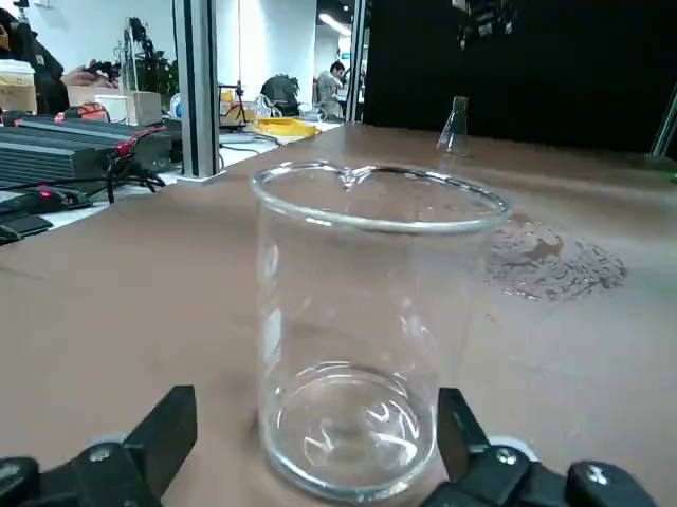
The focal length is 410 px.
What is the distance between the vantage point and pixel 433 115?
5.314ft

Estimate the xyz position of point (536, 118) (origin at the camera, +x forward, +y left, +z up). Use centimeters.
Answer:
(154.1, -74.3, 53.3)

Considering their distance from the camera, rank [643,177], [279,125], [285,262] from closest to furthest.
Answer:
[285,262], [643,177], [279,125]

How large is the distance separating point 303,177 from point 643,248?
0.48m

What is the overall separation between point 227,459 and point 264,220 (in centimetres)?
10.3

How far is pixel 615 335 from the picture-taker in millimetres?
296

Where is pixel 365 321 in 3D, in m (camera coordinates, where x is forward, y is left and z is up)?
(0.166, -0.010, -0.025)

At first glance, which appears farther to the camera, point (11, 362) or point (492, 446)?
point (11, 362)

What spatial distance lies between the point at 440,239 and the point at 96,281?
26.8 cm

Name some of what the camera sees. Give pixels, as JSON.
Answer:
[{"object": "beaker", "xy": [366, 327]}]

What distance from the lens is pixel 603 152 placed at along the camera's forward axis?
144.0 centimetres

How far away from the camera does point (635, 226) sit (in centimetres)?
57.3

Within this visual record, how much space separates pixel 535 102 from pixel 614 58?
0.901ft

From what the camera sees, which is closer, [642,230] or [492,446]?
[492,446]

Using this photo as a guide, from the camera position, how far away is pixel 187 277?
0.33 meters

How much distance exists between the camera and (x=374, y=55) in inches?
62.56

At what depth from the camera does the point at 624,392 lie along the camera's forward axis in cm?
23.7

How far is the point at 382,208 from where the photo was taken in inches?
7.91
